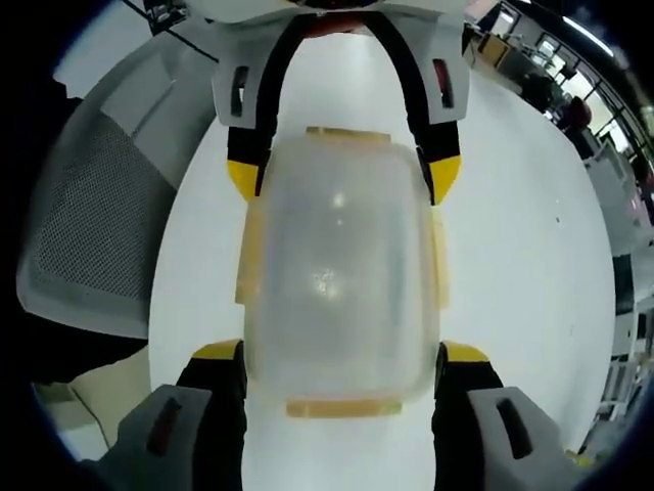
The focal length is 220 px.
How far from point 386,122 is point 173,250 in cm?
28.9

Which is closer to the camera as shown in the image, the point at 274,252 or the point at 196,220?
the point at 274,252

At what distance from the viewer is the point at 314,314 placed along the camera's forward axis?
0.472ft

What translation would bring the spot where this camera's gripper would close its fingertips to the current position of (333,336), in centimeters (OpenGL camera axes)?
(-1.2, -0.4, -1.2)

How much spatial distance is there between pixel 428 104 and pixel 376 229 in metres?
0.099

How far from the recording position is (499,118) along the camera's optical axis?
0.945ft

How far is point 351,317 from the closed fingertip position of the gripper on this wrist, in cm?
1.8

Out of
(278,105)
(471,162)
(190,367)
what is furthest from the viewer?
(471,162)

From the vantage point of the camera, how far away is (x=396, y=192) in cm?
17.0

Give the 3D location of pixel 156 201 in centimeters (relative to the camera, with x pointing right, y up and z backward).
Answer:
(-21.8, 5.9, -19.5)

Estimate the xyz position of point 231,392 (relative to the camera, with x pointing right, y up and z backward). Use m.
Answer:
(-0.039, -0.054, -0.062)

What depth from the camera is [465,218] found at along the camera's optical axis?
0.676 feet

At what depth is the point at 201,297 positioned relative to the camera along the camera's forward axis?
167mm

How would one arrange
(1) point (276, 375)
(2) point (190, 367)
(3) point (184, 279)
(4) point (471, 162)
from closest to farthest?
(2) point (190, 367), (1) point (276, 375), (3) point (184, 279), (4) point (471, 162)

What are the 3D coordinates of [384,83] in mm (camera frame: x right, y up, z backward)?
(82, 269, -269)

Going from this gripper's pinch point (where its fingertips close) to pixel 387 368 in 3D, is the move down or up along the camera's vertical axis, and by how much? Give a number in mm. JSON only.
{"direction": "down", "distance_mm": 29}

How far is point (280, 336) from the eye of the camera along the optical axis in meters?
0.140

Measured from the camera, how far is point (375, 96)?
0.254 meters

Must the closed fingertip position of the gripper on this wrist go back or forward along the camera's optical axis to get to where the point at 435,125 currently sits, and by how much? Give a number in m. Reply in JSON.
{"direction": "back", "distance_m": 0.040}

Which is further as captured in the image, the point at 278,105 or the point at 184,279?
the point at 184,279

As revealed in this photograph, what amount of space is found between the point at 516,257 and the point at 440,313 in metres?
0.140

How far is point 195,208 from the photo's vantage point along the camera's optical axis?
7.47 inches

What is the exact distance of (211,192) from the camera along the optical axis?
195 millimetres

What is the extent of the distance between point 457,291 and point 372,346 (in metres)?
0.106

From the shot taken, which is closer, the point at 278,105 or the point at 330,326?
the point at 278,105

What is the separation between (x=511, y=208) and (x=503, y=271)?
99mm

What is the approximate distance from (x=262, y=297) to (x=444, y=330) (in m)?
0.160
